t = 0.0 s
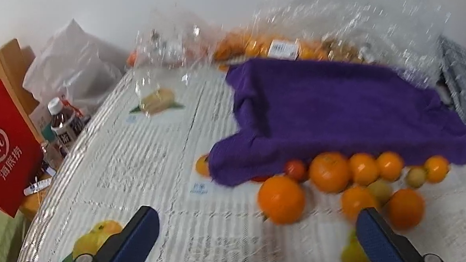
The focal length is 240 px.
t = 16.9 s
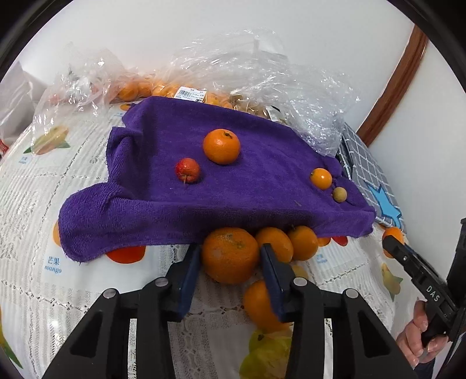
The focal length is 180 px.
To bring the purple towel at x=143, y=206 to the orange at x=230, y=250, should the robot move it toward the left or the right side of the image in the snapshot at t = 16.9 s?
right
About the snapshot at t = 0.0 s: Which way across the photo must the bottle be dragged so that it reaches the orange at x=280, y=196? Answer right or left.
right
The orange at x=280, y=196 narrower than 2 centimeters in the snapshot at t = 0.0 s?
no
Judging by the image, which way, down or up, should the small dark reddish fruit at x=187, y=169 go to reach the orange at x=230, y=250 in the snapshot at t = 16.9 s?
down
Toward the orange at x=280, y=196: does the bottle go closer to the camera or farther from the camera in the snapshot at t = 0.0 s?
closer
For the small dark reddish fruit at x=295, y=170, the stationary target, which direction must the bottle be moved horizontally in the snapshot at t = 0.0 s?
right
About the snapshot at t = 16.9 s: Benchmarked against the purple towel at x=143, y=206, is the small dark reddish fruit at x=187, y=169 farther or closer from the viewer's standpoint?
farther
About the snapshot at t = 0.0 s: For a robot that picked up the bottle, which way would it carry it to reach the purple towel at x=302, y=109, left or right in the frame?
right
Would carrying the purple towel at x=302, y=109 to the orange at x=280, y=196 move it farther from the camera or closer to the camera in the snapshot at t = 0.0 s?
closer
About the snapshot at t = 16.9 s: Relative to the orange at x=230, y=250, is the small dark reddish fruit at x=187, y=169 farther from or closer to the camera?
farther
